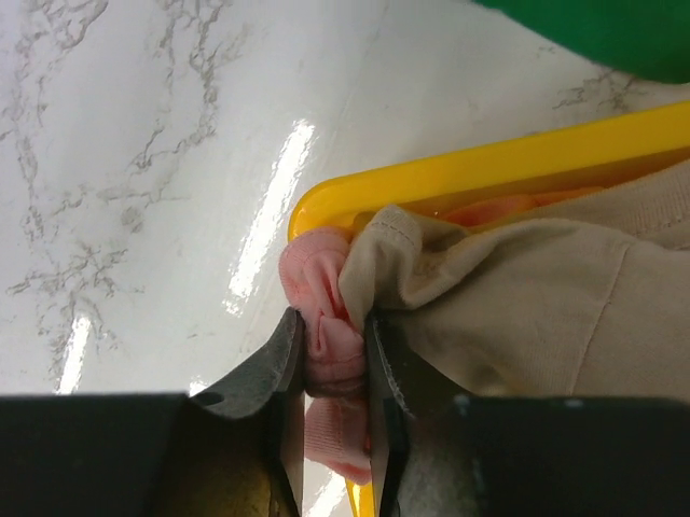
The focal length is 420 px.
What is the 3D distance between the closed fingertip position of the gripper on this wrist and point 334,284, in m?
0.026

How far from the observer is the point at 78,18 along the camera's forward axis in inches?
7.79

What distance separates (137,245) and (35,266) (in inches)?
2.69

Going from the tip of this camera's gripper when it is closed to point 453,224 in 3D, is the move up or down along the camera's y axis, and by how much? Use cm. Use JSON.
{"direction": "up", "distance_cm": 3.2}

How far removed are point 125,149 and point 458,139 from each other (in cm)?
15.9

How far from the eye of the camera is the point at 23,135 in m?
0.217

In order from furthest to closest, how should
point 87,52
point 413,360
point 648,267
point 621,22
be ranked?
point 87,52 > point 621,22 > point 648,267 > point 413,360

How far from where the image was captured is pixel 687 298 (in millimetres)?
117

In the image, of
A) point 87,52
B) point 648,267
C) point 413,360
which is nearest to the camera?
point 413,360

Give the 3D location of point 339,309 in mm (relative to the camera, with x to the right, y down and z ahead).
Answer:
(-1, 15, 125)

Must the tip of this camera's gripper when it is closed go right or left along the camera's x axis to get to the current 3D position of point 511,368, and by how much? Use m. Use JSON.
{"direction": "right", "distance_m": 0.055}

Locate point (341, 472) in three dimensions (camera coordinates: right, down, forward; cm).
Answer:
(-0.1, 6.5, 12.9)

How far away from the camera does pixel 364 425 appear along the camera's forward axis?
12.6cm

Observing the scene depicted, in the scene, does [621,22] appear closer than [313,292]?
No

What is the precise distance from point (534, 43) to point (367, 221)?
0.102m

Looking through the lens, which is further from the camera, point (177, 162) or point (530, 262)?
point (177, 162)

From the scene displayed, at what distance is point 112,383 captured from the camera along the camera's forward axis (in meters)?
0.240

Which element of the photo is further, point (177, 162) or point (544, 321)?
point (177, 162)

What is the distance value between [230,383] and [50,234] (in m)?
0.201

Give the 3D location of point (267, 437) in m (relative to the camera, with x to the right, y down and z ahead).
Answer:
(-0.012, 0.028, 0.066)

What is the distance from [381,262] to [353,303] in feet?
0.048

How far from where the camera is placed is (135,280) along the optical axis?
222 mm

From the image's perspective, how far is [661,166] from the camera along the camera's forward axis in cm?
12.3

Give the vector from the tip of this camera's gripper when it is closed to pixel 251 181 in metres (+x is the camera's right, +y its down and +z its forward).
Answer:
(-0.041, -0.057, 0.049)

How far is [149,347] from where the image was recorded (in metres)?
0.229

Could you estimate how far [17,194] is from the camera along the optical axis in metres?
0.225

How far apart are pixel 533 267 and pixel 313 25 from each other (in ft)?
0.439
